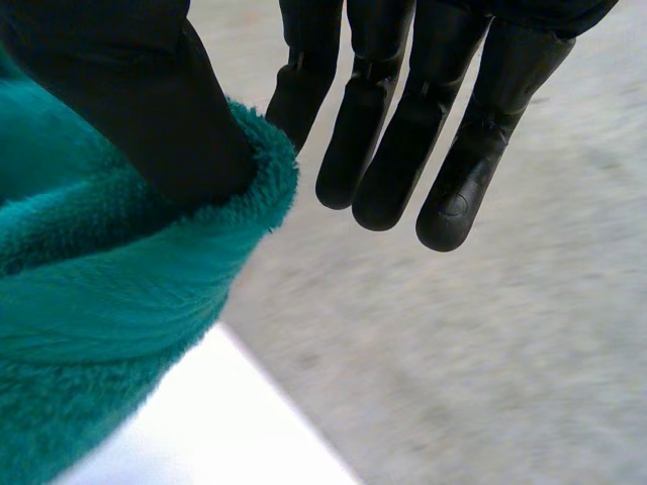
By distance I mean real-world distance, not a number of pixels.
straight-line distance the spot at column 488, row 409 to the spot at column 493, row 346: 8.9 cm
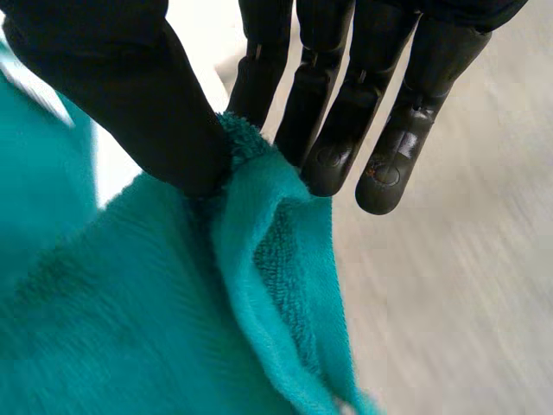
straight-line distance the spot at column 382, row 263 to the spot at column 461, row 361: 19.0 cm
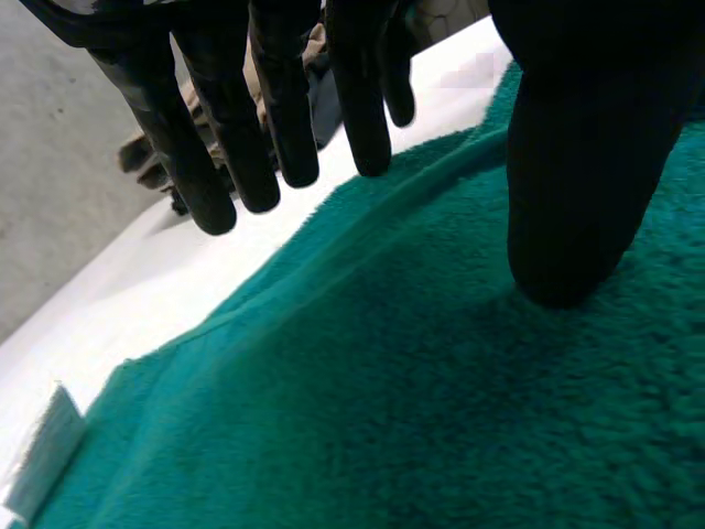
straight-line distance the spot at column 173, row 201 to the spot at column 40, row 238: 27.7 cm
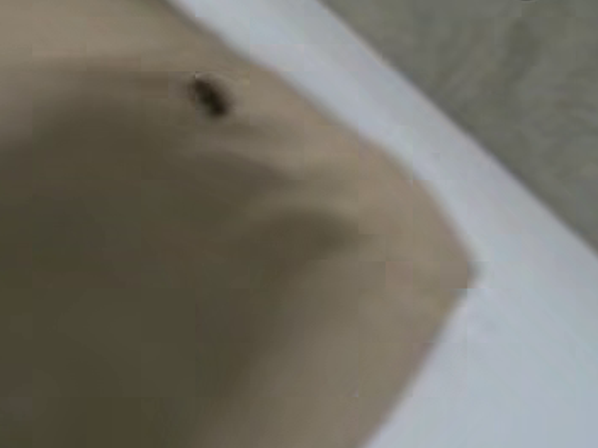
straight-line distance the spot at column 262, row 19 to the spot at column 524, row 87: 28.9 cm
